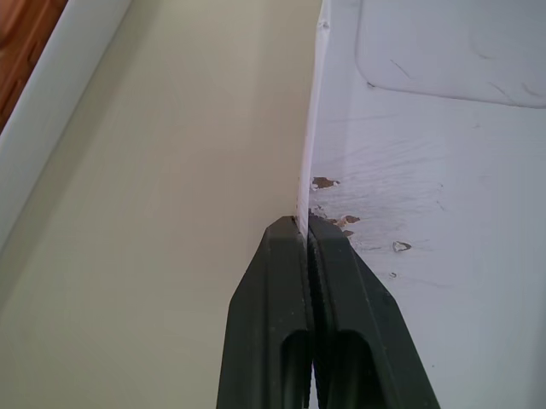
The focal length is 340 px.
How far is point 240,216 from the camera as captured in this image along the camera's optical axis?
0.112 metres

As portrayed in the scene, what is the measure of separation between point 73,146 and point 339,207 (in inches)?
3.65

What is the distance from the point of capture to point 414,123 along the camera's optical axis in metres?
0.112

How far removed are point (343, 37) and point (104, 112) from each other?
0.086 metres

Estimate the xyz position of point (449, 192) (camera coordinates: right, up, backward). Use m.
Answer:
(0.060, 0.004, -0.112)

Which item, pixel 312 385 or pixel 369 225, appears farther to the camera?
pixel 369 225

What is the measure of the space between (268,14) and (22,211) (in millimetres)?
108

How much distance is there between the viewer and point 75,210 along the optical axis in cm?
11.4

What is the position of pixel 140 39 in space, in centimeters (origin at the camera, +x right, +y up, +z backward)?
(-4.6, 5.9, -11.8)

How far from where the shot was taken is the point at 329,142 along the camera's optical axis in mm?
111

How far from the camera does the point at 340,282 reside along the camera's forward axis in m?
0.065

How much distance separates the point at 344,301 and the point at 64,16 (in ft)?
0.349

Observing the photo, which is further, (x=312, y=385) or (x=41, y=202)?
(x=41, y=202)

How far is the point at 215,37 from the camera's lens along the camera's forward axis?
0.119 metres

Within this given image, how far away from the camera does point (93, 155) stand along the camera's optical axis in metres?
0.115

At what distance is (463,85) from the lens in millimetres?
115

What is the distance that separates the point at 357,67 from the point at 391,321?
85 millimetres

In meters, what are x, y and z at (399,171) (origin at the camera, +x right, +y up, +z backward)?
(0.043, 0.011, -0.111)

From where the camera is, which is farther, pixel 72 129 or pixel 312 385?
pixel 72 129

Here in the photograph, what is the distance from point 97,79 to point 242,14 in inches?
2.20

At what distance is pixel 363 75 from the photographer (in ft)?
0.368
